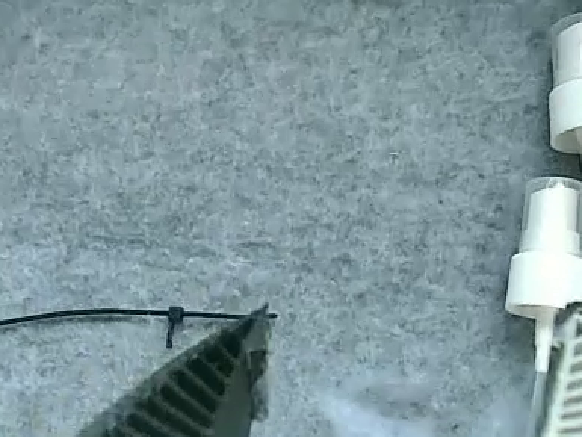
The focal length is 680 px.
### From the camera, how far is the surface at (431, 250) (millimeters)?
Close to 225 mm.

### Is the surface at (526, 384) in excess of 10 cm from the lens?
Yes

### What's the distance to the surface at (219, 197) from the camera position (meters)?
That's 0.241 m.

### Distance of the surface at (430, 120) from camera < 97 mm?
No

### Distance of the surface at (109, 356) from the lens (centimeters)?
23.3 cm from the camera.

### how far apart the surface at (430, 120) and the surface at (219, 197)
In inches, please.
~3.1 in

